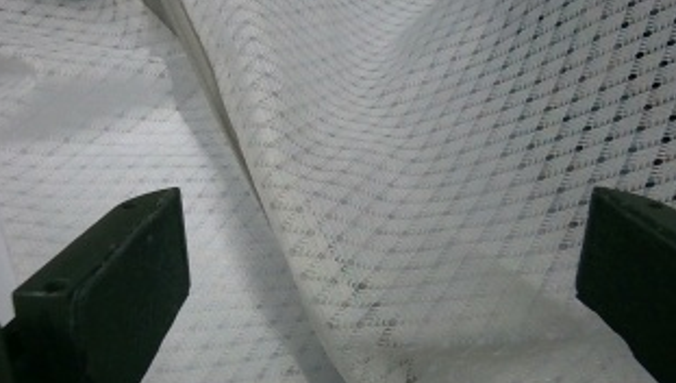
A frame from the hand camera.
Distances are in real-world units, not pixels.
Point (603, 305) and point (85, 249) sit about 93 mm from each other.
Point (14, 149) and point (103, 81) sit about 40 mm from each other.
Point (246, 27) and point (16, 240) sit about 101 mm from each other.
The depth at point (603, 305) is 92 mm.
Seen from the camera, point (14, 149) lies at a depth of 158 mm.
